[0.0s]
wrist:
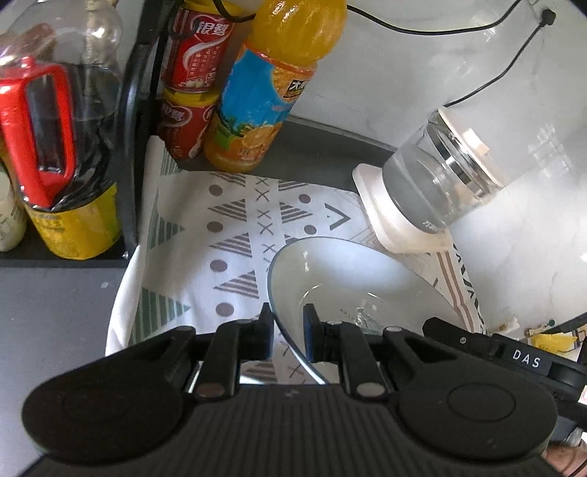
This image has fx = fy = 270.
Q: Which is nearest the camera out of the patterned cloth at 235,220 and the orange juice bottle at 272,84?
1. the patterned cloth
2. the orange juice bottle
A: 2
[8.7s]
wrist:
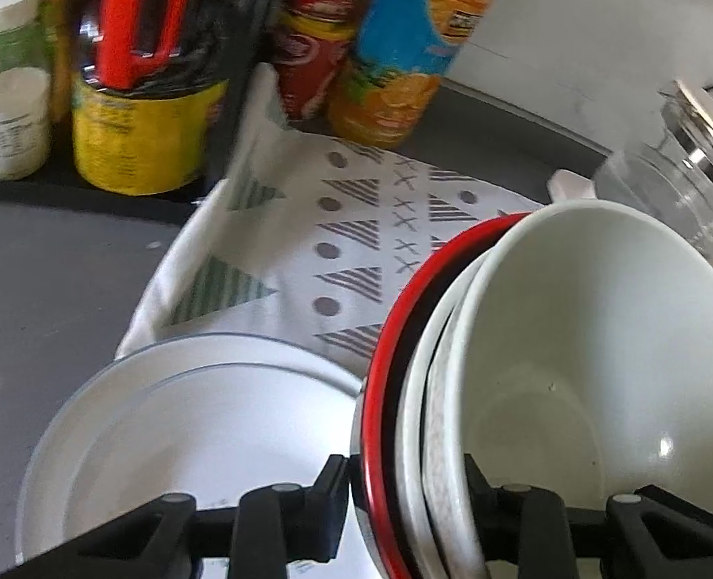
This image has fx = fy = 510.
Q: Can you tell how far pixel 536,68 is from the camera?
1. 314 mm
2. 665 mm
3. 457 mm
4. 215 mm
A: 3
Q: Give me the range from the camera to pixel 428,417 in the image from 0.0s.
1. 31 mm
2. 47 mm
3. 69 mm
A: 2
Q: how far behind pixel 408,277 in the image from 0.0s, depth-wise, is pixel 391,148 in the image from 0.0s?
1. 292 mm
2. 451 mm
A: 1
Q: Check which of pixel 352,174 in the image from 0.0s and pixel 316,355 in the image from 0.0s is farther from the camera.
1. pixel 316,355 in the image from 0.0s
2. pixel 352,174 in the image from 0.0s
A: 2
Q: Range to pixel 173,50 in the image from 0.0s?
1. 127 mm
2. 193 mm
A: 2
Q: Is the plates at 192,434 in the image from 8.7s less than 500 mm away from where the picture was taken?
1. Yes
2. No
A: 1
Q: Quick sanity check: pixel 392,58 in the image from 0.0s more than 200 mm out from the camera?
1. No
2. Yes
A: 2
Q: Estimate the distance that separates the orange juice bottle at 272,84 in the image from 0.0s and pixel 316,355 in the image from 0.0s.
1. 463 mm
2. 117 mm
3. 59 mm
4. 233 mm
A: 4
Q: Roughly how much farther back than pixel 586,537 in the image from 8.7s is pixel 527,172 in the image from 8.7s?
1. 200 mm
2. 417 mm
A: 2
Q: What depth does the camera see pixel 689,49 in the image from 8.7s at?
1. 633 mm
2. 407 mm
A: 2
